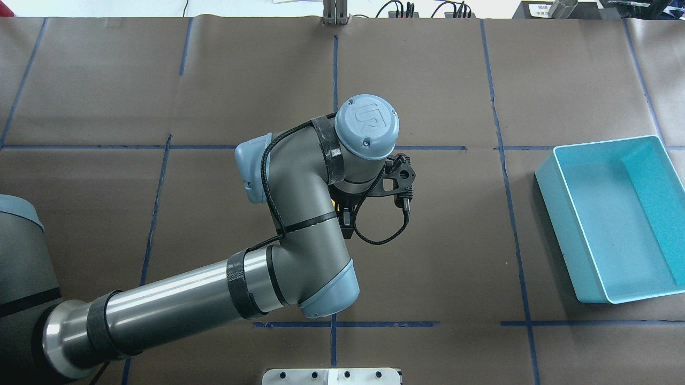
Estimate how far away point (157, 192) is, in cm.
85.5
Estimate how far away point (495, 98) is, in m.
0.949
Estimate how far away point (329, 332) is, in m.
0.752
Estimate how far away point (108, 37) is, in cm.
101.7
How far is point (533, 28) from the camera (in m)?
1.029
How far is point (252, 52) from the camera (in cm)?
99.3
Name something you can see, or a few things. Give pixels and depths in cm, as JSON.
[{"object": "silver metal cylinder weight", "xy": [561, 9], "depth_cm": 107.9}, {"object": "aluminium frame post", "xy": [334, 12], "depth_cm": 98.8}, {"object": "black power strip", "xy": [463, 12], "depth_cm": 112.7}, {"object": "white pedestal column base", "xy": [363, 376], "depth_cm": 71.0}]
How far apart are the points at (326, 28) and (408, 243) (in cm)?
62.7
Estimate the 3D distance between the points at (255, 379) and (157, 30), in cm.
92.2
